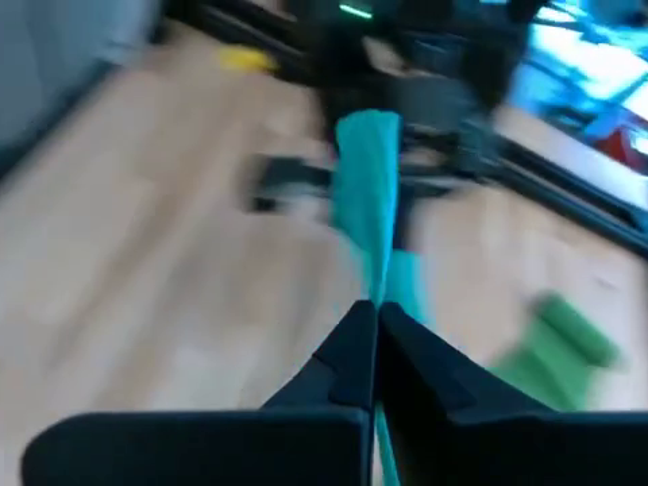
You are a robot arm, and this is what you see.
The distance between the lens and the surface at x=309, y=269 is 41.7 centimeters.
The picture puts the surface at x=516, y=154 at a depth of 59.7 centimeters.
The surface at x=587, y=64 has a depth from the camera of 251.6 centimeters.
